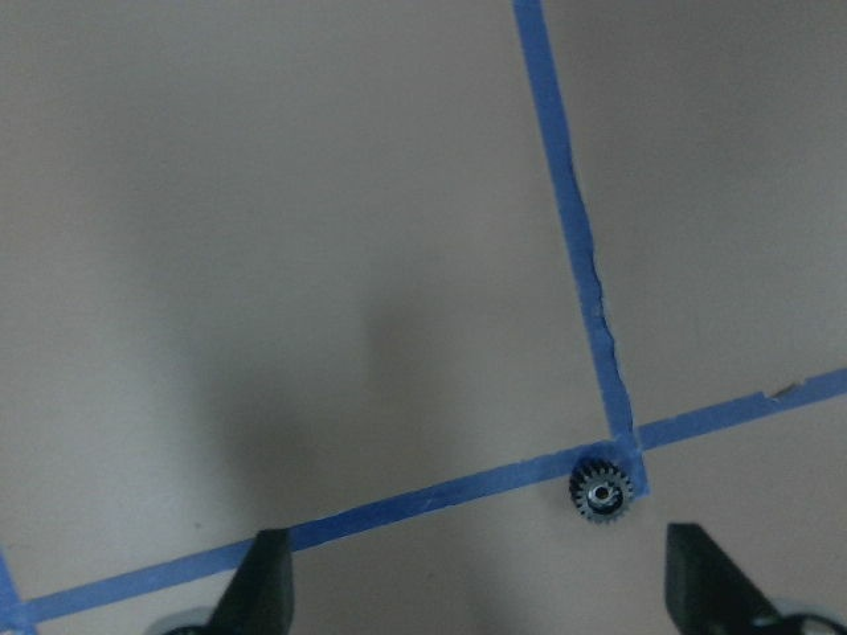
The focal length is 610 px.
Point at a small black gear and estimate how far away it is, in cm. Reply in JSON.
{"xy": [601, 486], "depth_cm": 22.8}
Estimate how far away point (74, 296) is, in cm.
22.3
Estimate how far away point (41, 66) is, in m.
0.214
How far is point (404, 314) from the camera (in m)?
0.226
